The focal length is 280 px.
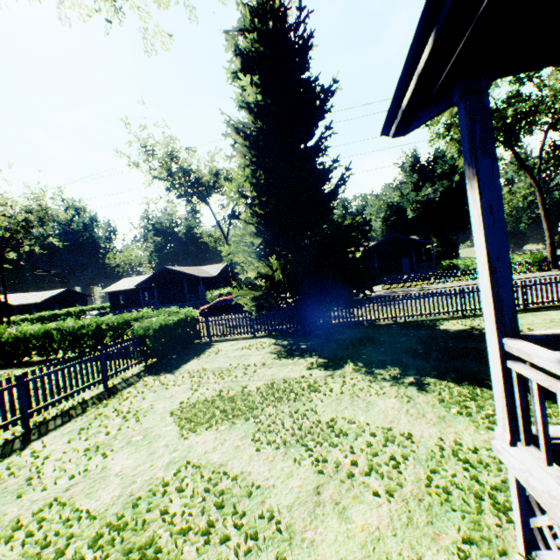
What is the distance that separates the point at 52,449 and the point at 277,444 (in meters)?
4.81

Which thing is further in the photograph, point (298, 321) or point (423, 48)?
point (298, 321)

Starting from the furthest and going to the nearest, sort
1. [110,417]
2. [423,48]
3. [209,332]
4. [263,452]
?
[209,332] → [110,417] → [263,452] → [423,48]

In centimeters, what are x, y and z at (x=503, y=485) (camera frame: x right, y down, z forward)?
(272, 250, 341)

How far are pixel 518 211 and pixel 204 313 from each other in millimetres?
85908

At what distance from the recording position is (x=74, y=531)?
3.62 m

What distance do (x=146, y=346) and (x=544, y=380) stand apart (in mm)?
11971

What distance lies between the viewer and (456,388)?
600 cm

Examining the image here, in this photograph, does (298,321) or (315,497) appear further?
(298,321)

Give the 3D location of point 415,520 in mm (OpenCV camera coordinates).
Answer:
(1514, 2691, 3137)

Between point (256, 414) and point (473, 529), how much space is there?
402 cm

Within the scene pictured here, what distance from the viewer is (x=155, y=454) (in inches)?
201

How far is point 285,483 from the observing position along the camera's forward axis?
13.0ft

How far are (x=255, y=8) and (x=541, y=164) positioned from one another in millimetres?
31318

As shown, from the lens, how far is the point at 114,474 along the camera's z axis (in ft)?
15.4

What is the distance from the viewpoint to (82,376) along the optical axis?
8.71m

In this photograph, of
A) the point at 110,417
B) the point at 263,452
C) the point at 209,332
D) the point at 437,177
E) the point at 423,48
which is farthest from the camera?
the point at 437,177

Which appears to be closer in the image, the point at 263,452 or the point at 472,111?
the point at 472,111

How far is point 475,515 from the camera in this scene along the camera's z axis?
118 inches

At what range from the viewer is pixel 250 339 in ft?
46.5

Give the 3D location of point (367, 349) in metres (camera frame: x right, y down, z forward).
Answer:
(3.05, 2.41, 9.72)

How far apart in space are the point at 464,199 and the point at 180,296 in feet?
181

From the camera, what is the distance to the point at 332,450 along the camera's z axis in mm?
4551
